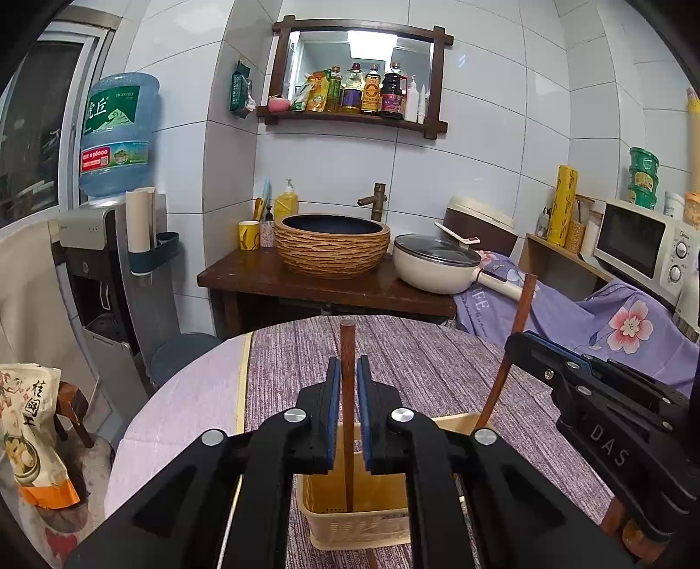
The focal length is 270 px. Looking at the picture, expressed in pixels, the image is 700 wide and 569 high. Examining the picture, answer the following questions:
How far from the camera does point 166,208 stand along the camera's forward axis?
0.71m

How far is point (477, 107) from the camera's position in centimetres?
84.9

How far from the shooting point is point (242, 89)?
64.7 centimetres

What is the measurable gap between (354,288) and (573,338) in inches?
26.44

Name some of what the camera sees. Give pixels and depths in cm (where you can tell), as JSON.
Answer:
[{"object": "purple-clothed worktop", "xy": [420, 350], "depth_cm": 51.1}, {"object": "upright brown chopstick", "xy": [348, 394]}, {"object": "yellow utensil basket", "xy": [350, 521], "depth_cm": 11.5}]

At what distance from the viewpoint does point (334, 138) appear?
963 mm

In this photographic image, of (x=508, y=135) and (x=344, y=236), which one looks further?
(x=508, y=135)

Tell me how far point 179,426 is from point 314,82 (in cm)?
112.9

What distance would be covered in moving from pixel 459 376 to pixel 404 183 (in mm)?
839

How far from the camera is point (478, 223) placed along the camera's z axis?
836 millimetres

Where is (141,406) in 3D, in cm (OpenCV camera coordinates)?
(-75.3, 40.5, 69.2)

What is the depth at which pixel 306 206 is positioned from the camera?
108.5 centimetres

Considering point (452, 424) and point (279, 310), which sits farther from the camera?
point (279, 310)

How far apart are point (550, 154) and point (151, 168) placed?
5.468 feet

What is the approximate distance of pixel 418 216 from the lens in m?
1.08

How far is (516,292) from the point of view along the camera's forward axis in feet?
2.11

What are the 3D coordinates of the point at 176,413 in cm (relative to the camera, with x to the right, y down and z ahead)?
(-24.6, 17.0, 29.7)

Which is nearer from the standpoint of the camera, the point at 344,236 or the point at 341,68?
the point at 344,236
